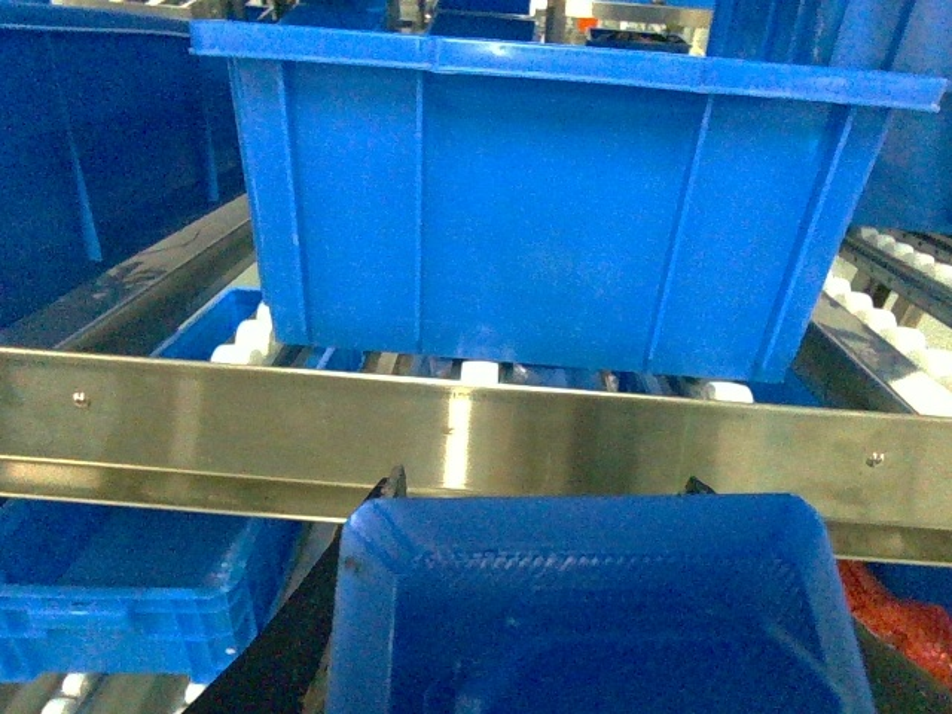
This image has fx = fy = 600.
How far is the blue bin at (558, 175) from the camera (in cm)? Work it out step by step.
Physical span: about 16.5 cm
Edges: (543, 363), (569, 47)
Apparent span = sqrt((569 - 543)^2 + (363 - 47)^2) = 317 px
Depth = focal length * physical span / apparent span = 600 * 16.5 / 317 = 31.2 cm
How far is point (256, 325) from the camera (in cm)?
37.0
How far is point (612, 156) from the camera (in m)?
0.291
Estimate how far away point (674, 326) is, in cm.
34.0
